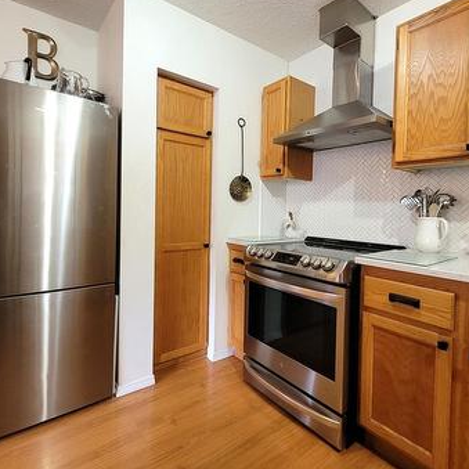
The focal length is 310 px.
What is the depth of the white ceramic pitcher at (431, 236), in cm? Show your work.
Endpoints: (431, 216), (431, 252)
Actual span ≈ 18.9 cm
Span in pixels = 252 − 216 = 36 px
Depth = focal length × actual span ÷ span in pixels = 310 × 18.9 ÷ 36 = 162.8 cm
